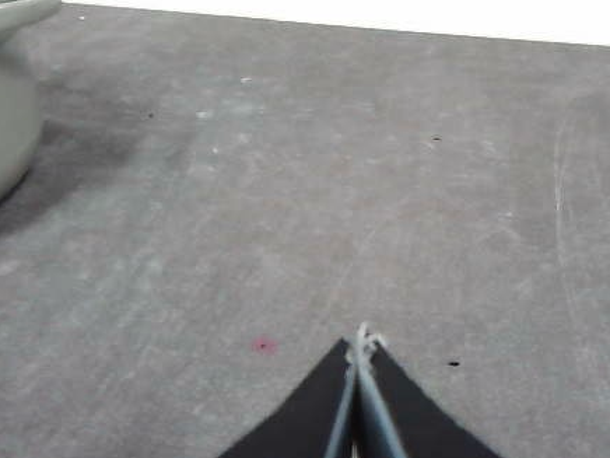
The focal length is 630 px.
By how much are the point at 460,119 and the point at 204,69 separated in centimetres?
24.3

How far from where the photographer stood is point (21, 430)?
0.261 m

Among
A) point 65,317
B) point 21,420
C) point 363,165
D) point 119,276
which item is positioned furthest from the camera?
point 363,165

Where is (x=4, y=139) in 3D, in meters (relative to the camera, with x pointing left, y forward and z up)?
(0.162, 0.362, 0.049)

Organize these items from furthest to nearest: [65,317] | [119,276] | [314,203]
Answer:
[314,203] → [119,276] → [65,317]

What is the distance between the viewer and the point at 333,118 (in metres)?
0.517

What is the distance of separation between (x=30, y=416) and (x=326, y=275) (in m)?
0.153

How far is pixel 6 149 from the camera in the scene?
0.365 m

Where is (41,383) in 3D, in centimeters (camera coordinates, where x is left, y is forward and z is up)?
(11.1, 28.1, -6.5)

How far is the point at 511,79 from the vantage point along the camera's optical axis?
1.986 feet

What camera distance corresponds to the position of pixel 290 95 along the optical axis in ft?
1.816

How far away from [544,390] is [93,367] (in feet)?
0.660

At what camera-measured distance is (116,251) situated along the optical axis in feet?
1.183

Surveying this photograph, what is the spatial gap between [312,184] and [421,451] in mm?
349

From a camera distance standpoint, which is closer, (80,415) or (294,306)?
(80,415)

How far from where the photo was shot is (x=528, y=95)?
57.0cm

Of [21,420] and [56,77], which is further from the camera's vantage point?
[56,77]

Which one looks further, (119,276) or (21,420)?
(119,276)

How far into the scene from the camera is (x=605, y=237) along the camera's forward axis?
37.7 centimetres

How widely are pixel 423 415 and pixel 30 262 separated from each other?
0.305m

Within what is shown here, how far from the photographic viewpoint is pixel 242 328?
309 millimetres

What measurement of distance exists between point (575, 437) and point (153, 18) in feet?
2.088

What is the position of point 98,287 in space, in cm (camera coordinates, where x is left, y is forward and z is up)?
(10.4, 33.3, -3.0)
